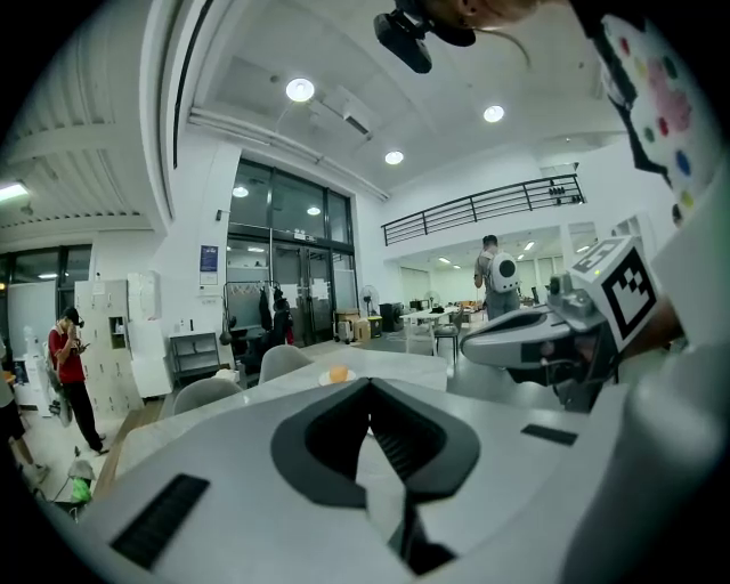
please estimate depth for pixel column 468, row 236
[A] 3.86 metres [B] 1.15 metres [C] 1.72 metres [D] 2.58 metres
A
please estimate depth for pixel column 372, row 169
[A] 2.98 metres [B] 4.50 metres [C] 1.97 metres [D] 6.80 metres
B
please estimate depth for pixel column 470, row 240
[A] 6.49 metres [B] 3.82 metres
B
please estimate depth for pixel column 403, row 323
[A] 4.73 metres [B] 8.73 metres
A
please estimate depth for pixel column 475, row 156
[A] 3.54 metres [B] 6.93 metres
A
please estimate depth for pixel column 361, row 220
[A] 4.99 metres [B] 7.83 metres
A
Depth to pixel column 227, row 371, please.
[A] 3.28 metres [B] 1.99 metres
B
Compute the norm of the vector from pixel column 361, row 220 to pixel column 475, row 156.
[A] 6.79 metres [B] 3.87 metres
B
